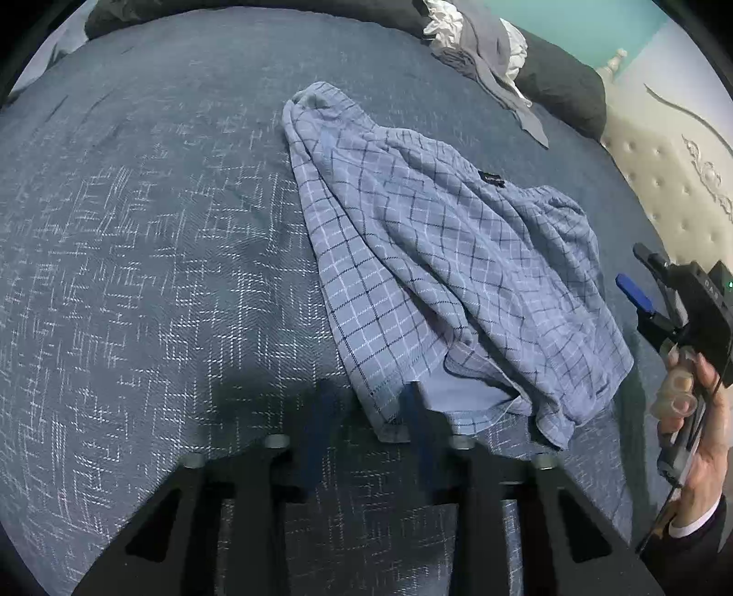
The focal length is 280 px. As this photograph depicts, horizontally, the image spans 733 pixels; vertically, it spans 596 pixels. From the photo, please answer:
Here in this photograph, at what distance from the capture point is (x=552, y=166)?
1.238ft

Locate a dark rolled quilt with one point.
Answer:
[564, 87]

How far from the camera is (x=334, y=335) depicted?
0.457 feet

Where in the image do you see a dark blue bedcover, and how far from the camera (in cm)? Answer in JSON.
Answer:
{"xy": [138, 229], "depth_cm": 11.2}

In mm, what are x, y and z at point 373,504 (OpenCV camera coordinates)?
(2, 91, 113)

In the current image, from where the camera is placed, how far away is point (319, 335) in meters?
0.14

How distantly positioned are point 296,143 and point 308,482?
18.9cm

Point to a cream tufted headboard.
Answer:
[664,184]

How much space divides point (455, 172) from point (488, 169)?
0.350ft

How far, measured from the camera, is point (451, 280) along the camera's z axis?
144mm

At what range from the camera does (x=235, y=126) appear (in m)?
0.16

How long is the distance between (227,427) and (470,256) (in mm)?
156

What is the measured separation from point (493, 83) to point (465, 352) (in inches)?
27.21

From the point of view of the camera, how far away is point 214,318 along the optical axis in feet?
0.39

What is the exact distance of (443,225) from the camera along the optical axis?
0.16 metres

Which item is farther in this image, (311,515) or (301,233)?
(301,233)

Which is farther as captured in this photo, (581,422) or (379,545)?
(581,422)

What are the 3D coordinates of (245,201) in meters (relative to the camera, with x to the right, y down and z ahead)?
(-0.071, -0.064, 0.142)

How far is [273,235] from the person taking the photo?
0.14 m
